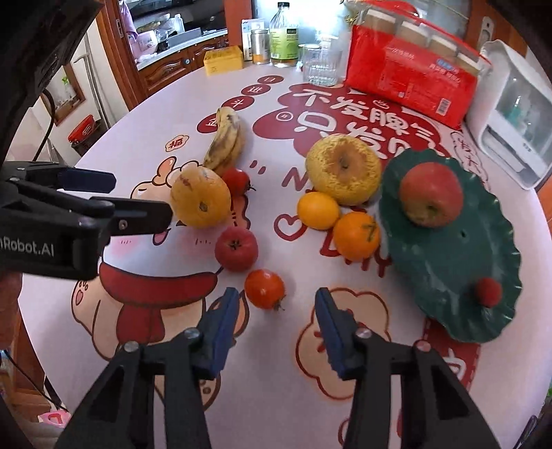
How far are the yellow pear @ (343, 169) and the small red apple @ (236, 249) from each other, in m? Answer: 0.106 m.
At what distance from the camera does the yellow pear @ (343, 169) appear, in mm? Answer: 161 mm.
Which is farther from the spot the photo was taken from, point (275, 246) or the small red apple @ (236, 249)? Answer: Point (275, 246).
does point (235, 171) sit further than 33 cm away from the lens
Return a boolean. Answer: False
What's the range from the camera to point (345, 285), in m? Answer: 0.162 m.
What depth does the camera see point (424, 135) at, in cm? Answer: 27.1 cm.
